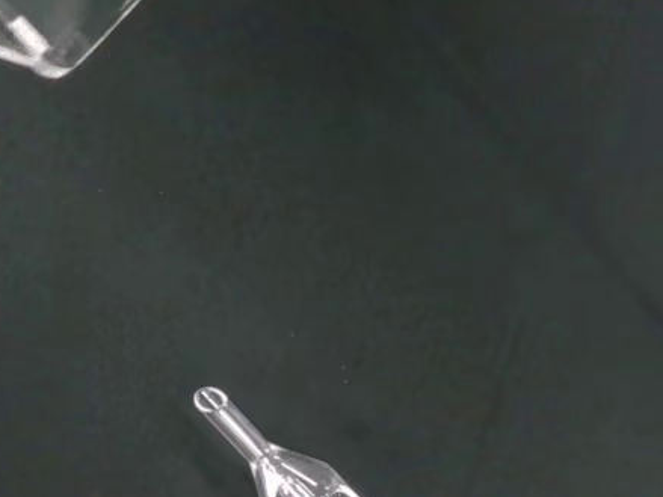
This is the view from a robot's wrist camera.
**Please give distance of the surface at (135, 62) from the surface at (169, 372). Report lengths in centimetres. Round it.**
13cm

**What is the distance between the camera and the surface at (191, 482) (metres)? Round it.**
0.37m

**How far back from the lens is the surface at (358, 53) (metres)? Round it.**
0.49m

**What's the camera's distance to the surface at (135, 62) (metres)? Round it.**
0.39m

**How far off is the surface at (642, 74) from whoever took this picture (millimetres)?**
689mm

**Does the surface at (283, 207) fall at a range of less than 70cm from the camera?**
Yes

